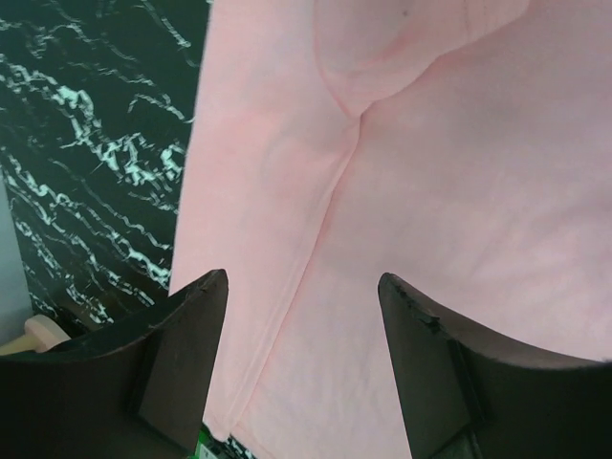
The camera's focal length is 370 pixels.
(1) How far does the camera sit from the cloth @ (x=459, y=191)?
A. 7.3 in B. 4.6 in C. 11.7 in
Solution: A
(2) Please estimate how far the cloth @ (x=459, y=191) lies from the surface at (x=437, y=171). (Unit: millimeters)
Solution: 15 mm
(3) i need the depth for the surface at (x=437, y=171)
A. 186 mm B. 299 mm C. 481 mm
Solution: A
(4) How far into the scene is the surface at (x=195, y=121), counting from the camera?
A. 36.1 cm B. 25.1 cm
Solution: B
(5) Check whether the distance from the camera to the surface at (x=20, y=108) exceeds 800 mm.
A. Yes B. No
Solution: B
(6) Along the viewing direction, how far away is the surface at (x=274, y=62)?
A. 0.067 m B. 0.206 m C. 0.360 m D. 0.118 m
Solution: B
